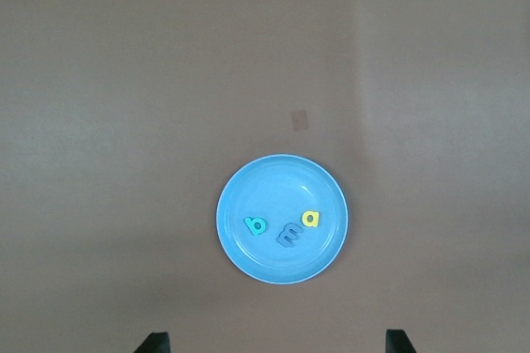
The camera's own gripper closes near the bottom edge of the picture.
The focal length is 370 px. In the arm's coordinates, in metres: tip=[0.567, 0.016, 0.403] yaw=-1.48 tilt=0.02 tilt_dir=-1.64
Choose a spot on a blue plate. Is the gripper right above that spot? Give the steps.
Blue plate: at (282, 212)
Spot straight below the gripper: (291, 216)
Gap right in the image ≈ -0.013 m
Gap up in the image ≈ 0.007 m
Image right, in the arm's axes = (cos(yaw), sin(yaw)) = (cos(-1.48), sin(-1.48)) = (0.091, -0.996)
Image up, in the arm's axes = (-sin(yaw), cos(yaw)) = (0.996, 0.091)
Move = gap right * image right + gap up * image up = -0.013 * (0.091, -0.996) + 0.007 * (0.996, 0.091) = (0.006, 0.014) m
Goal = tip + move = (0.567, 0.016) + (0.006, 0.014) = (0.573, 0.030) m
Distance to move = sqrt(0.006^2 + 0.014^2) = 0.015 m
Lined up (within 0.02 m)? 0.015 < 0.02, so yes
